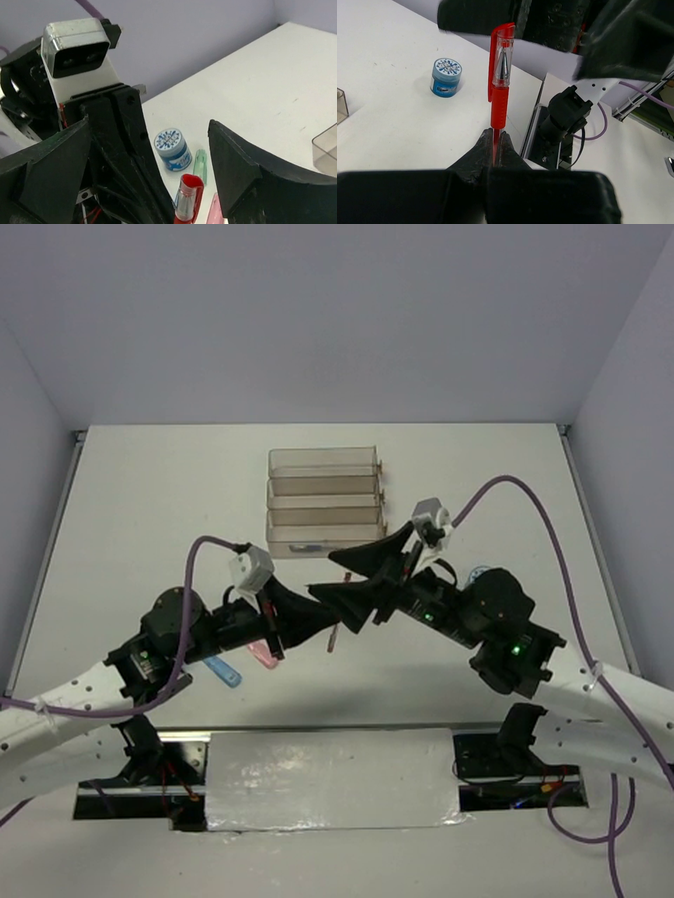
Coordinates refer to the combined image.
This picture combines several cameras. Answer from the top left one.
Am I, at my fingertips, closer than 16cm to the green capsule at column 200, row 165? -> Nope.
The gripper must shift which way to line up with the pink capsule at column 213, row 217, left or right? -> Easy: right.
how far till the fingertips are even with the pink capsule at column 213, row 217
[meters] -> I'd say 0.035m.
